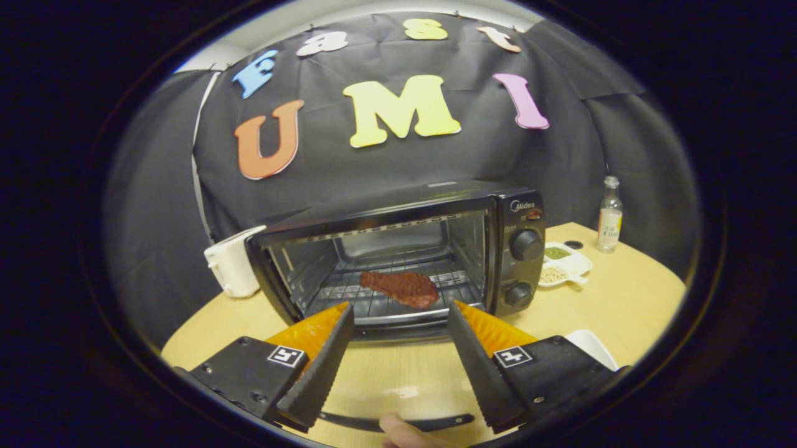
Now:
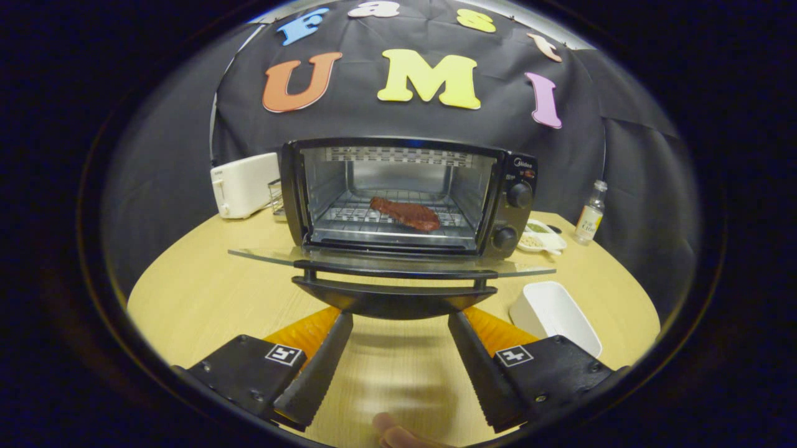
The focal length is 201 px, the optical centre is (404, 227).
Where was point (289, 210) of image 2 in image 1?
[275, 304]
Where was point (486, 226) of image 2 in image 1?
[492, 288]
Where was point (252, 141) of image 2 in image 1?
[242, 213]
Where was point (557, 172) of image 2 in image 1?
[560, 175]
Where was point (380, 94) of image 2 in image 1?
[353, 142]
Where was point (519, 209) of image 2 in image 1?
[529, 263]
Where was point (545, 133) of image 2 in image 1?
[536, 137]
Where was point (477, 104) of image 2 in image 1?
[456, 127]
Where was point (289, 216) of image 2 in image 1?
[276, 309]
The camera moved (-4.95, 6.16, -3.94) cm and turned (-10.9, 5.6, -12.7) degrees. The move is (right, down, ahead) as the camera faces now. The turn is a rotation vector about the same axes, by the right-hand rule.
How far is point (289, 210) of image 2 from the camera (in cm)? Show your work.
In image 1: (275, 304)
Lens distortion: too large to triangulate
Depth ≈ 24.4 cm
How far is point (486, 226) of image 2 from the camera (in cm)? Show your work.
In image 1: (492, 288)
Lens distortion: too large to triangulate
Depth ≈ 26.3 cm
